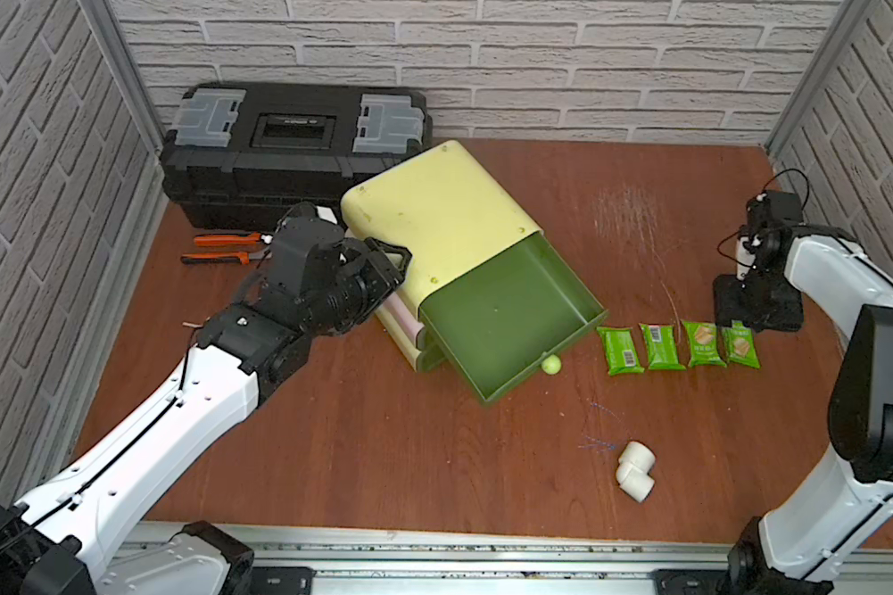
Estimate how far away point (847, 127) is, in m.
1.068
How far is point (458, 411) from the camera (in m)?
0.908
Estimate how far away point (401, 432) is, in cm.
89.2
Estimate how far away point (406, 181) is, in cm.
88.3
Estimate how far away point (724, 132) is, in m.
1.248
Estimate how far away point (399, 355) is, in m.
0.938
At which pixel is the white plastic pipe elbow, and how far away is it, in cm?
(636, 462), 83.6 cm
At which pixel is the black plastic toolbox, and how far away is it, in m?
(233, 156), 0.972 m
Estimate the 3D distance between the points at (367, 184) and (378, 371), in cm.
28.2
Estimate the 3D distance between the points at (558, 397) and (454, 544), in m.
0.241
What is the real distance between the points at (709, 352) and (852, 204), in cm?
36.3
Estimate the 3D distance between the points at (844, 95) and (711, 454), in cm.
63.7
